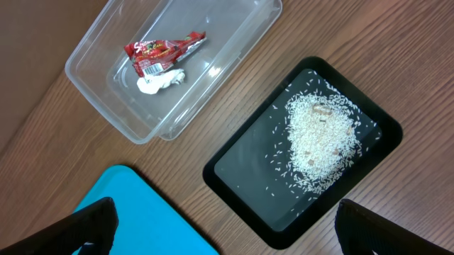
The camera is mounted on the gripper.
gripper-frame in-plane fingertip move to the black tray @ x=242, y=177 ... right by 3 centimetres, down by 19 centimetres
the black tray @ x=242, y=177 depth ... 42 centimetres
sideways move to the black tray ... right by 3 centimetres
